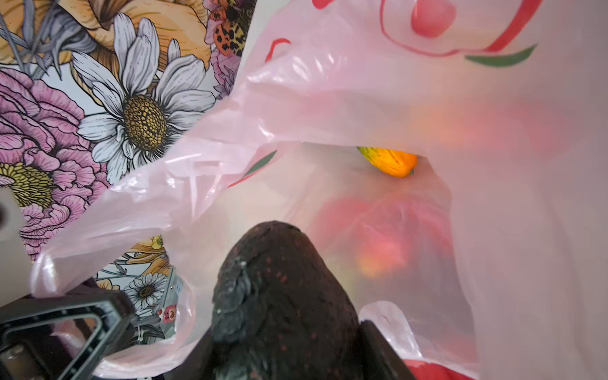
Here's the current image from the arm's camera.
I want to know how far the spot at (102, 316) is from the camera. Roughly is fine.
About 12 cm.
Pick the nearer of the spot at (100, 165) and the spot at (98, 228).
Looks like the spot at (98, 228).
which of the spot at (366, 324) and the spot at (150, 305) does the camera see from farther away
The spot at (150, 305) sits farther back.
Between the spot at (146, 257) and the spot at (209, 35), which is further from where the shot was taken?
The farther one is the spot at (146, 257).
